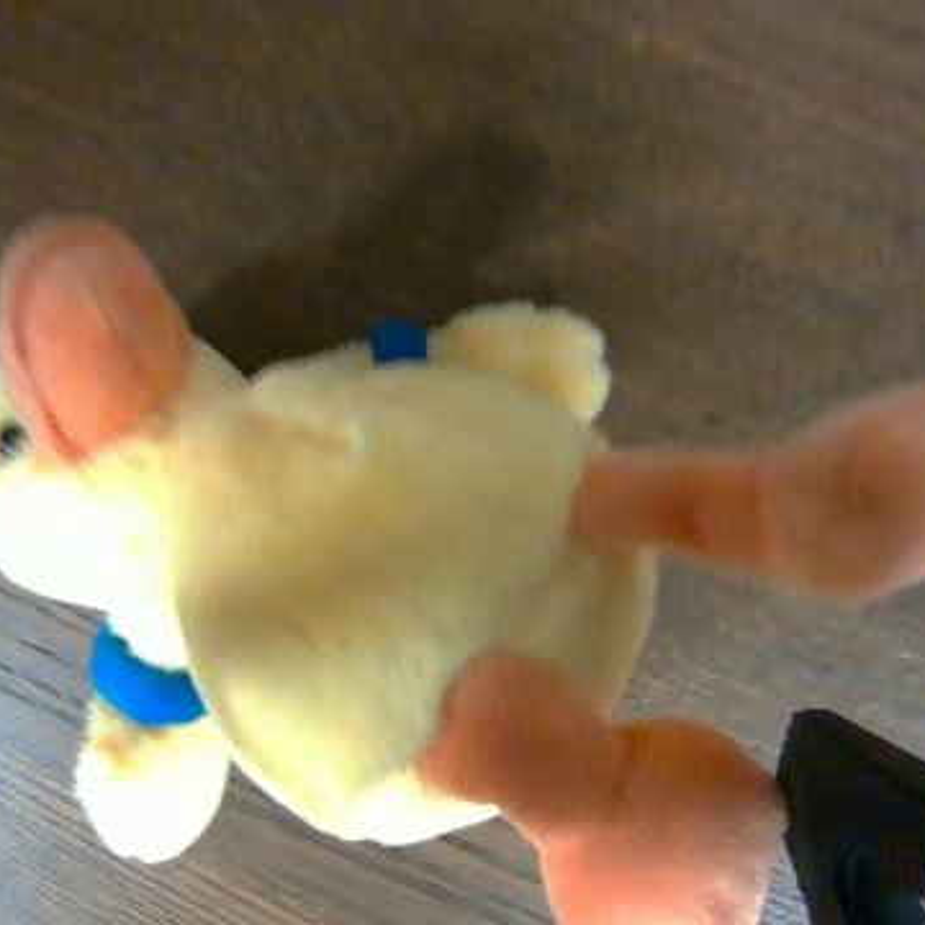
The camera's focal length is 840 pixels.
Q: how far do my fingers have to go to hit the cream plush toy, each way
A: 0.6 cm left, 0.9 cm up and 1.6 cm forward
